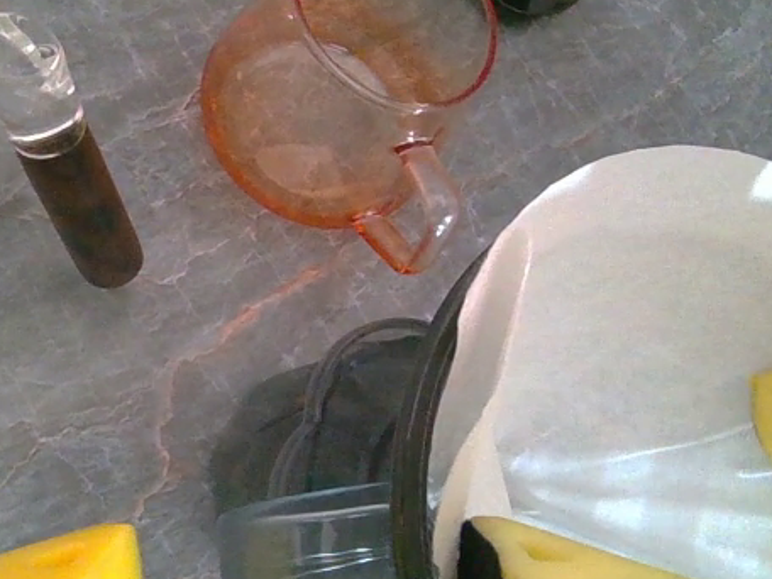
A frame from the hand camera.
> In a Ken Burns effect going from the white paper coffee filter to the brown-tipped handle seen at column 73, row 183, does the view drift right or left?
left
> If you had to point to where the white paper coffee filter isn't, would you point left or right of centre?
left
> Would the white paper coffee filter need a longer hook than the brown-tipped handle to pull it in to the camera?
no
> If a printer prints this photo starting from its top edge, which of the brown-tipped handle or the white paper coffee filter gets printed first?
the brown-tipped handle
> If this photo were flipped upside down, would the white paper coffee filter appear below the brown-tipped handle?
no
